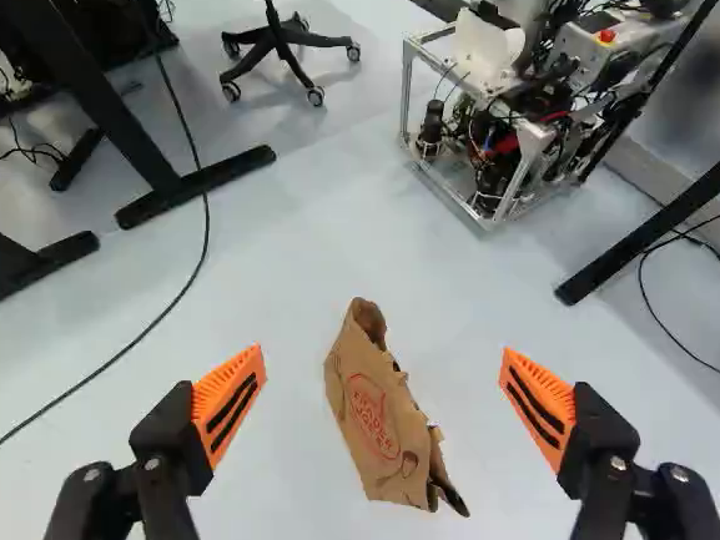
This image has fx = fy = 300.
Looking at this photo, what's the depth of the spot at pixel (660,273)? In cm, please. Roughly is fine.
approx. 88 cm
What's the 3D distance the spot at pixel (53,147) to the spot at pixel (298,129)? In cm, please. Roughly is fine.
approx. 105 cm
Find the distance between the spot at pixel (388,187) and the spot at pixel (76,455). In cm, please. Roughly is fine.
approx. 120 cm
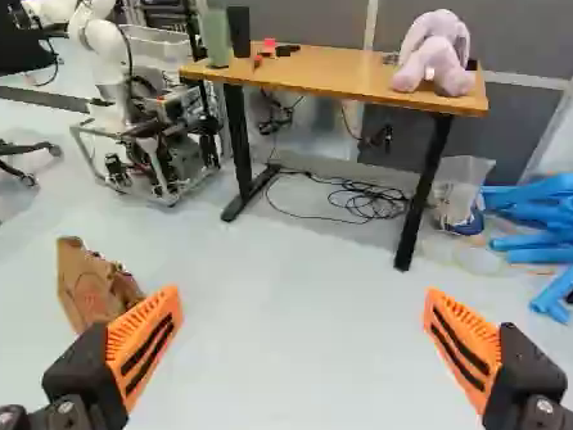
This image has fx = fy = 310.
Looking at this photo, what's the depth of the spot at pixel (504,177)? In cm, please. Roughly is fine.
approx. 148 cm
What's the 3D distance the spot at pixel (84,236) to the spot at pixel (249,389)? In cm, please. Roughly is fine.
approx. 113 cm
Find the distance between the spot at pixel (274,193) and the spot at pixel (107,59). In cm, please. Roughly is fine.
approx. 95 cm
